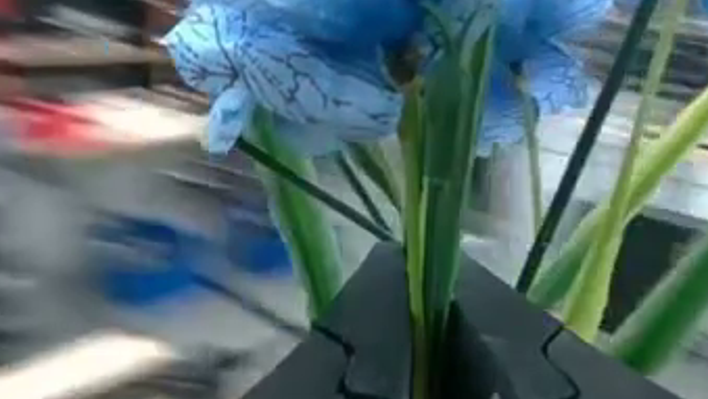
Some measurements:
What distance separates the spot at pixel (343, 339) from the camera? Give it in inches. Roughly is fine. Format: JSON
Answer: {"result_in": 3}
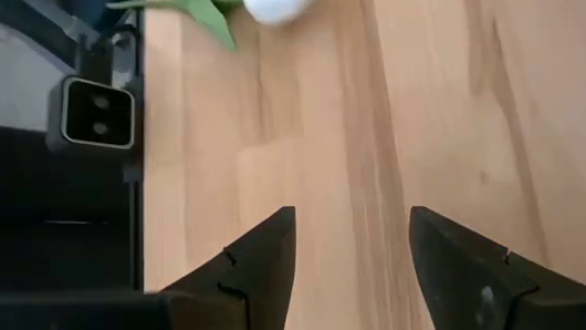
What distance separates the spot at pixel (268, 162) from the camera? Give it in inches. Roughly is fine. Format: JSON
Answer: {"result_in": 8}
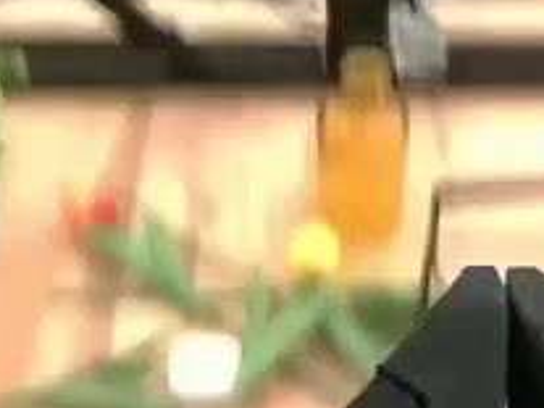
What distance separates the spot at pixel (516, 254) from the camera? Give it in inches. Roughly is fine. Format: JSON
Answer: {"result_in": 24}
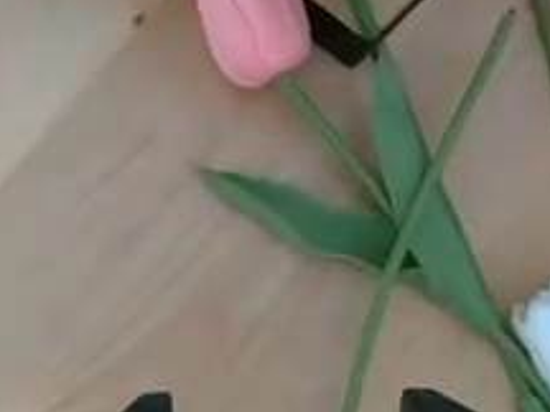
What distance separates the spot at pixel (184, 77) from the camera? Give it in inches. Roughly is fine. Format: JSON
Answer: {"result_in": 11}
